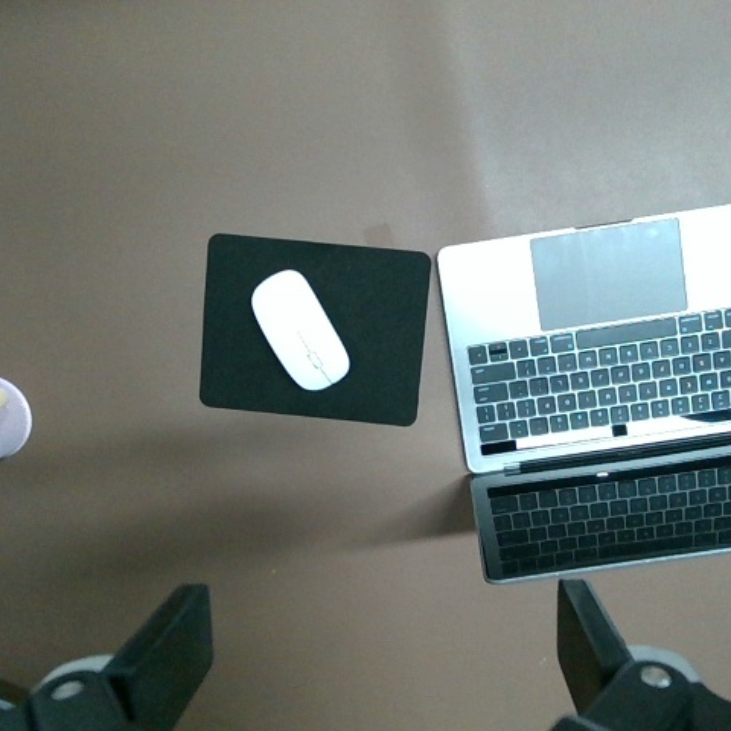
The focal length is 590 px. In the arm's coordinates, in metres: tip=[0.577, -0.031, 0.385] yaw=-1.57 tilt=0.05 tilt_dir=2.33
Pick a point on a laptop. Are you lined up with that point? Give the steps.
Laptop: pixel (617, 326)
Going straight down, the gripper lands at: (427, 387)
Gap right in the picture ≈ 0.175 m
Gap up in the picture ≈ 0.054 m
Picture right, in the arm's axes = (cos(yaw), sin(yaw)) = (cos(-1.57), sin(-1.57)) = (0.001, -1.000)
Picture up, in the arm's axes = (-sin(yaw), cos(yaw)) = (1.000, 0.001)
Move = gap right × picture right + gap up × picture up = 0.175 × (0.001, -1.000) + 0.054 × (1.000, 0.001) = (0.054, -0.175) m
Goal = tip + move = (0.577, -0.031) + (0.054, -0.175) = (0.631, -0.206) m
Length of the move = √(0.054² + (-0.175)²) = 0.183 m
Lined up (within 0.02 m)? 0.183 ≥ 0.02, so no
